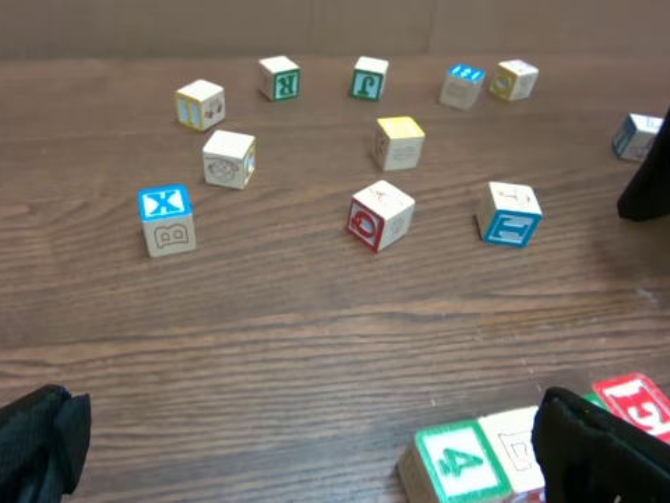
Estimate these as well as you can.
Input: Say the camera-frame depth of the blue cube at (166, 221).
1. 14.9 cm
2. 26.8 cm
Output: 2
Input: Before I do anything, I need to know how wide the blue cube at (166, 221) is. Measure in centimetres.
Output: 2.9 cm
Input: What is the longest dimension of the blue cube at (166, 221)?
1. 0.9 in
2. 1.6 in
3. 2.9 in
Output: 2
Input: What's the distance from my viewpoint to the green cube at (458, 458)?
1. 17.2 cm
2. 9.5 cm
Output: 1
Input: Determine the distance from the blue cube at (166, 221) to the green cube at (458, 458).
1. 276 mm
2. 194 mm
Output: 2
